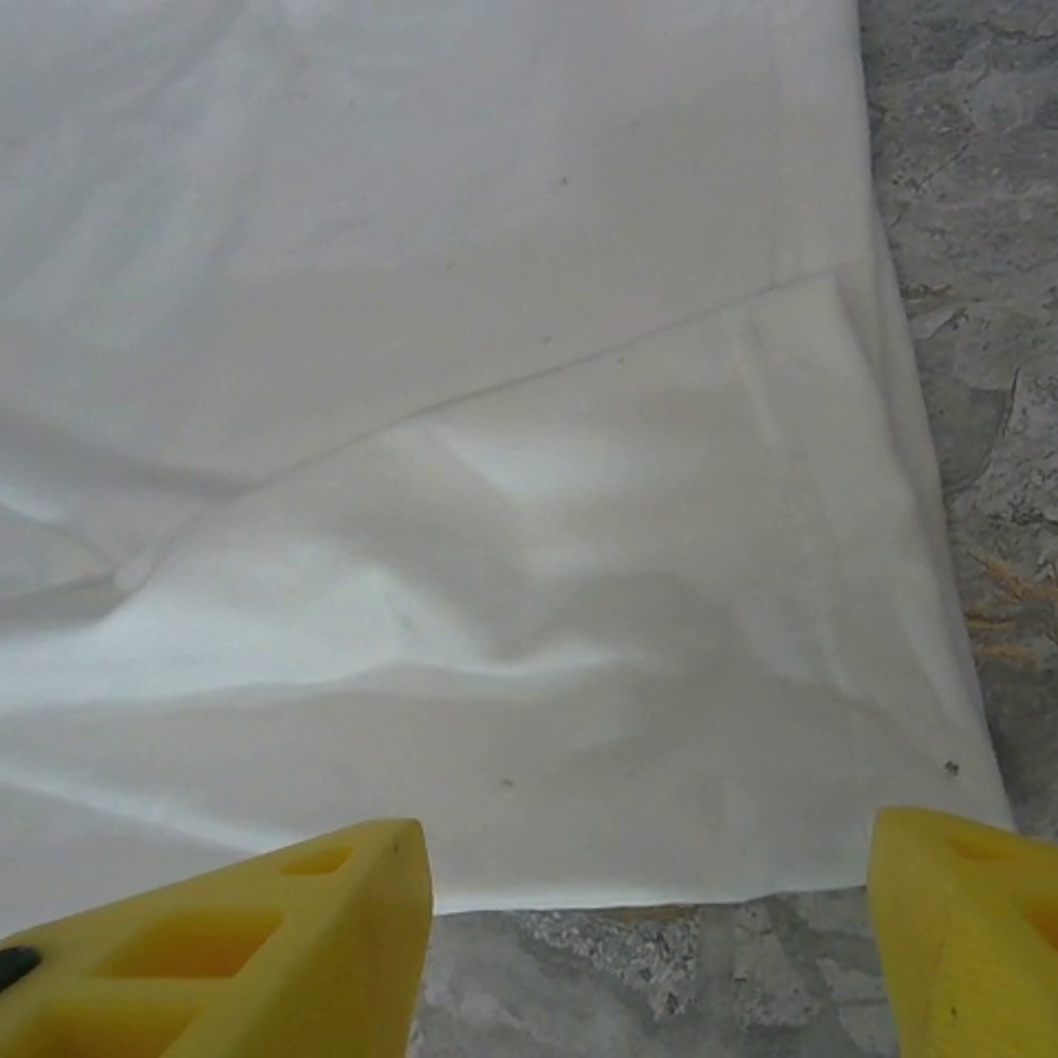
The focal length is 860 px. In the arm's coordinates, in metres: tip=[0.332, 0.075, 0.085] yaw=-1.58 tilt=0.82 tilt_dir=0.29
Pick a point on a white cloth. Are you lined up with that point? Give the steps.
White cloth: at (428, 419)
Going straight down, the gripper lands at: (765, 843)
Gap right in the image ~ -0.065 m
Gap up in the image ~ 0.088 m
Image right, in the arm's axes = (cos(yaw), sin(yaw)) = (cos(-1.58), sin(-1.58)) = (-0.009, -1.000)
Image up, in the arm's axes = (-sin(yaw), cos(yaw)) = (1.000, -0.009)
Move = gap right * image right + gap up * image up = -0.065 * (-0.009, -1.000) + 0.088 * (1.000, -0.009) = (0.089, 0.064) m
New position = tip + move = (0.332, 0.075) + (0.089, 0.064) = (0.421, 0.139) m
Length of the move = sqrt(0.089**2 + 0.064**2) = 0.110 m
Lined up (within 0.02 m)? 0.110 >= 0.02, so no
